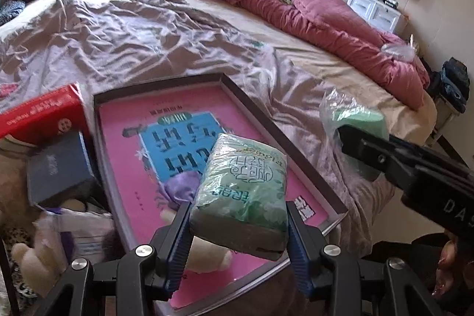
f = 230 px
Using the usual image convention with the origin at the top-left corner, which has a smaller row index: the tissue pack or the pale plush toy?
the tissue pack
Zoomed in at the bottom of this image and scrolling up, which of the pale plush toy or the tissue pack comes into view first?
the pale plush toy
